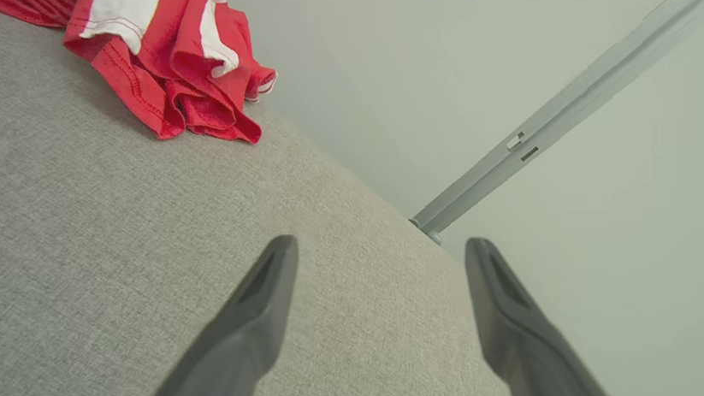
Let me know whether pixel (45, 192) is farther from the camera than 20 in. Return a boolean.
false

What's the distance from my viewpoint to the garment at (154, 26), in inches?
12 in

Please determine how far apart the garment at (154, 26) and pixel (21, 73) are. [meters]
0.09 m

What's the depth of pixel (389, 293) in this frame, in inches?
14 in

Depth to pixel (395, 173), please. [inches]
32 in

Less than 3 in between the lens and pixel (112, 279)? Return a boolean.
false

